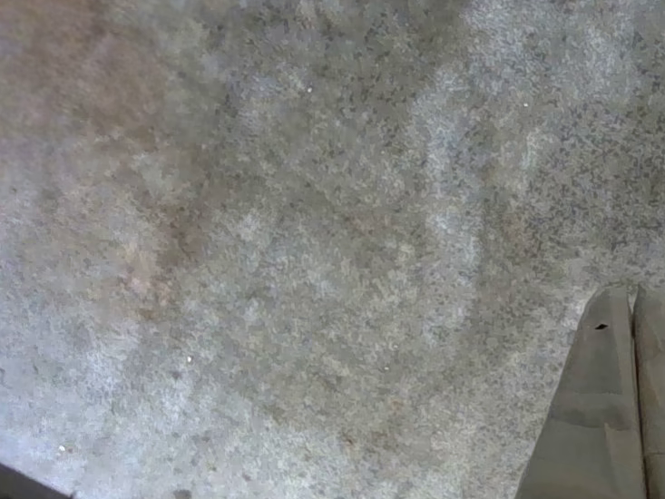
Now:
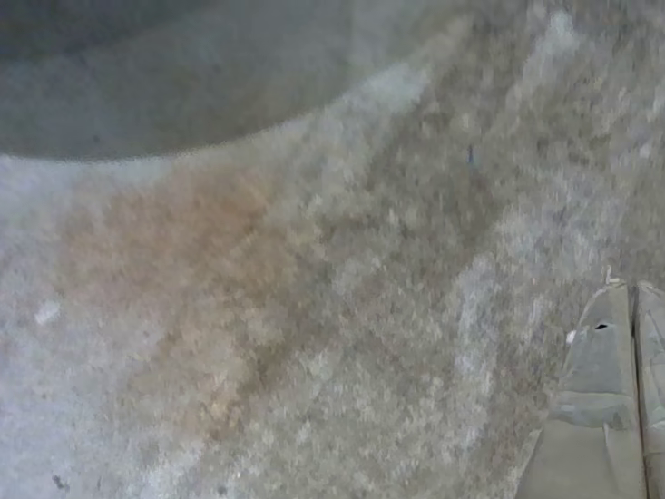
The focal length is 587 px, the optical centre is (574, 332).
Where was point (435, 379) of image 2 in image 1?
[404, 246]
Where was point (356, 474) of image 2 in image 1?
[326, 359]
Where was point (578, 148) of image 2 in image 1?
out of view
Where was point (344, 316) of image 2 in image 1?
[267, 161]
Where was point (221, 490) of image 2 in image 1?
[175, 374]
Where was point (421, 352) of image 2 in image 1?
[380, 210]
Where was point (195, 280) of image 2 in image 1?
[50, 113]
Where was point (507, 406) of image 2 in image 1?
[500, 279]
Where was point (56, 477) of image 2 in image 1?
out of view
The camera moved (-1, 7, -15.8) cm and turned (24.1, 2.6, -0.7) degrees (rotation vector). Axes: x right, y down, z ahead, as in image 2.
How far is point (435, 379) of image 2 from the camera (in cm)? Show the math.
Same point in image 1: (404, 246)
Lens distortion: small
Without the rotation = (404, 246) rotated by (-24.1, -2.6, 0.7) degrees = (369, 496)
Parallax in y = 496 − 379 = 117 px
Pixels from centre = 496 − 332 = 164 px
Depth = (focal length × move down − pixels from centre × move ahead) ÷ parallax = (587 × 7 − 164 × (-15.8)) ÷ 117 = (4109 − (-2591.2)) ÷ 117 = 6700.2 ÷ 117 = 57.3 cm
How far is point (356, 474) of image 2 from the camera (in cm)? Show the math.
Same point in image 1: (326, 359)
Lens distortion: small
Without the rotation = (326, 359) rotated by (-24.1, -2.6, 0.7) degrees = (260, 628)
Parallax in y = 628 − 474 = 154 px
Pixels from centre = 628 − 332 = 296 px
Depth = (focal length × move down − pixels from centre × move ahead) ÷ parallax = (587 × 7 − 296 × (-15.8)) ÷ 154 = (4109 − (-4676.8)) ÷ 154 = 8785.8 ÷ 154 = 57.1 cm
